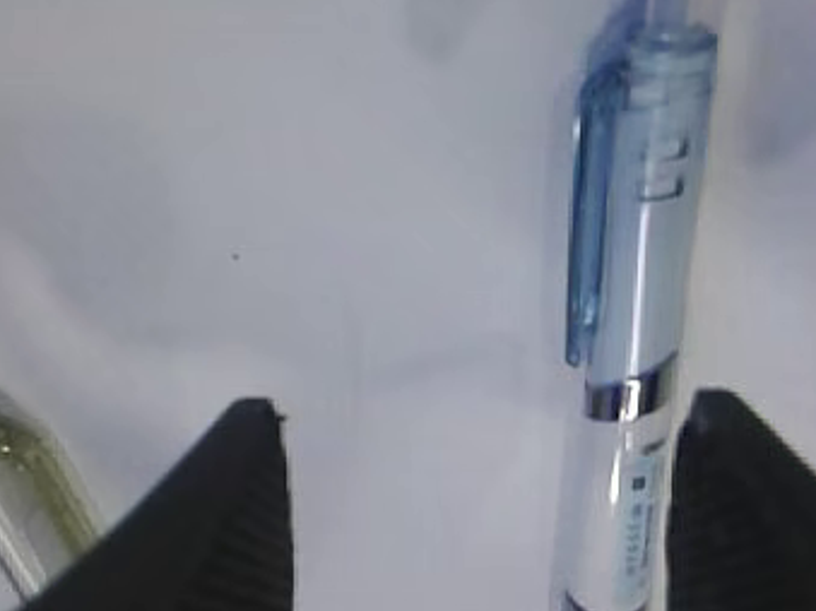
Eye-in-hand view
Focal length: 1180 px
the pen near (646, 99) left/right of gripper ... right
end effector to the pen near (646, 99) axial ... 2.7 centimeters
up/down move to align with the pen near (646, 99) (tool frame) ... up by 2.5 centimeters
